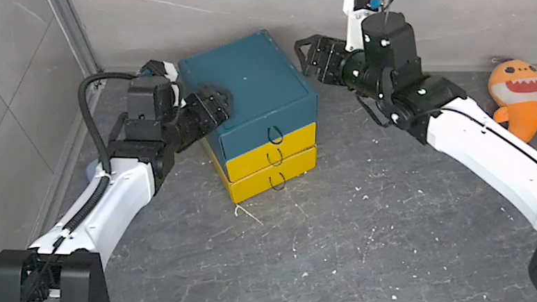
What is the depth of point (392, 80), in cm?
65.9
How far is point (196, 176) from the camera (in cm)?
105.0
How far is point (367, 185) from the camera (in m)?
1.03
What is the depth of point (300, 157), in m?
0.98
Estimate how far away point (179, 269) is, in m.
0.92
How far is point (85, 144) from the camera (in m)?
1.12
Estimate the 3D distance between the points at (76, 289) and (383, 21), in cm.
46.2
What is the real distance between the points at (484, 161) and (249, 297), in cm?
51.1
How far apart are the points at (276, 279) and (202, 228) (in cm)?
17.9
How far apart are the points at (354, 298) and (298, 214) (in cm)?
19.2
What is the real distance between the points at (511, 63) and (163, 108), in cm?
79.5
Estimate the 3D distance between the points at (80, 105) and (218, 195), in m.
0.40
